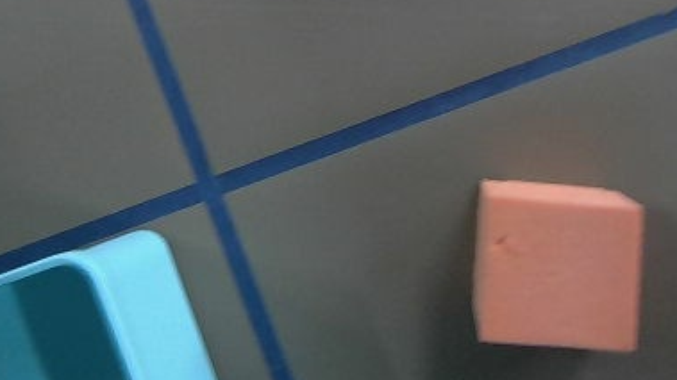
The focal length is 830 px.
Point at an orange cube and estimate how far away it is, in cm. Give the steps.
Location: (559, 247)
Edges: (475, 260), (640, 271)
Size in pixels = √((640 − 475)² + (271 − 260)²) = 165 px
Real size ≈ 6.7 cm
Distance from the camera = focal length × real size ÷ size in pixels = 830 × 6.7 ÷ 165 = 33.7 cm
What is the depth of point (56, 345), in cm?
40.8
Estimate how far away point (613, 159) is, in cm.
39.6
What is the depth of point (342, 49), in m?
0.403
